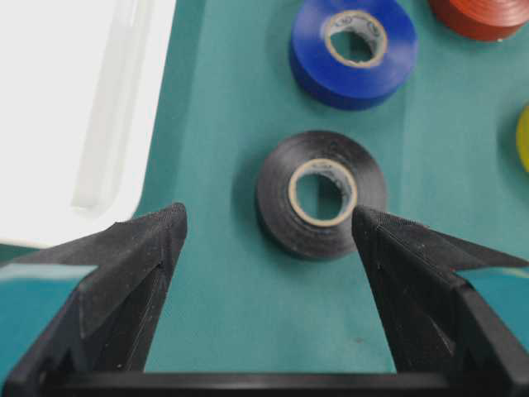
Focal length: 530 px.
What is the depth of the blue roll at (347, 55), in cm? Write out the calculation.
Real size ≈ 7.5 cm
Edges: (289, 55), (416, 55)
Size in pixels = 416 - 289 = 127 px
Depth = focal length · real size / size in pixels = 530 · 7.5 / 127 = 31.3 cm
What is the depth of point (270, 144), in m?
0.303
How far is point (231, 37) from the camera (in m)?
0.316
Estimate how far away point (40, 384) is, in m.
0.082
